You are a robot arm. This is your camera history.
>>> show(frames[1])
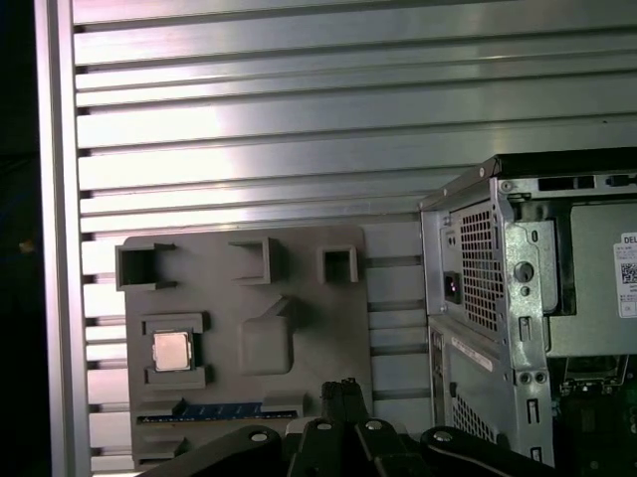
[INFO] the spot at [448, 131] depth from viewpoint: 0.359 m
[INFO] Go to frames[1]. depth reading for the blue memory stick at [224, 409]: 0.339 m
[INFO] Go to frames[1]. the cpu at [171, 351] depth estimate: 0.341 m
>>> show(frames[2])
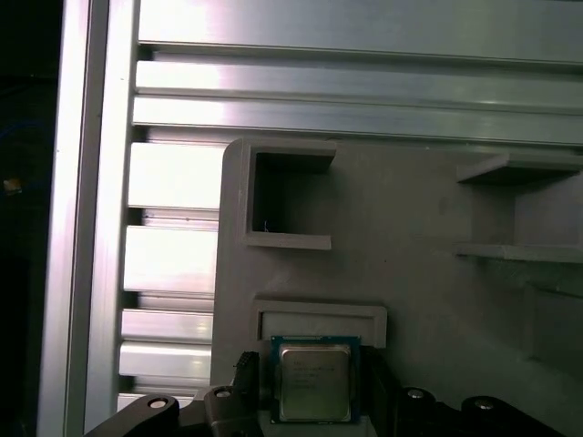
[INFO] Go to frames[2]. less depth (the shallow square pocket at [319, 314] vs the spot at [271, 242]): The spot at [271, 242]
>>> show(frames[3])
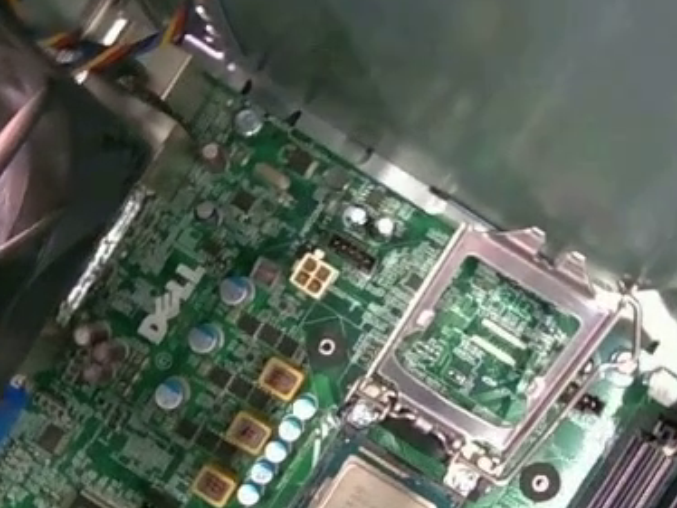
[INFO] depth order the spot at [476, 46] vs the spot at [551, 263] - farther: The spot at [551, 263]
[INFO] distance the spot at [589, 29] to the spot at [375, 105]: 0.090 m
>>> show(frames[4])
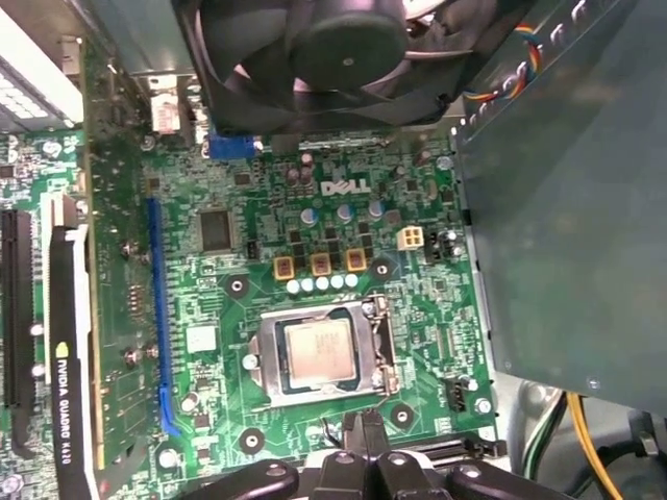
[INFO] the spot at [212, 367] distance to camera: 0.201 m
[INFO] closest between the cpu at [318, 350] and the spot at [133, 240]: The spot at [133, 240]
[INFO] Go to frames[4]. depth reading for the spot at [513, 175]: 0.193 m
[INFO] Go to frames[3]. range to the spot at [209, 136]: 0.220 m
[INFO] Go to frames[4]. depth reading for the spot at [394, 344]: 0.214 m
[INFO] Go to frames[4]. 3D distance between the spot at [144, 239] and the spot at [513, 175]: 0.172 m
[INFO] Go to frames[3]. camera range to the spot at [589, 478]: 0.207 m
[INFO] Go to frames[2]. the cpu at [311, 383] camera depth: 0.147 m
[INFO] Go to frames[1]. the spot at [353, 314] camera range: 0.351 m
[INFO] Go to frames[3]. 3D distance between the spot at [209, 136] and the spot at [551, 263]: 0.107 m
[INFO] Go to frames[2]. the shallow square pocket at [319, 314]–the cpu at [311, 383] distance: 0.028 m
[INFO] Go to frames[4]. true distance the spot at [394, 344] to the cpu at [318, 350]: 0.041 m
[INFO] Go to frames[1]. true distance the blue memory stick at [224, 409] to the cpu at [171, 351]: 0.068 m
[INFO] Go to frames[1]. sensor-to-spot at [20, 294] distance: 1.219 m
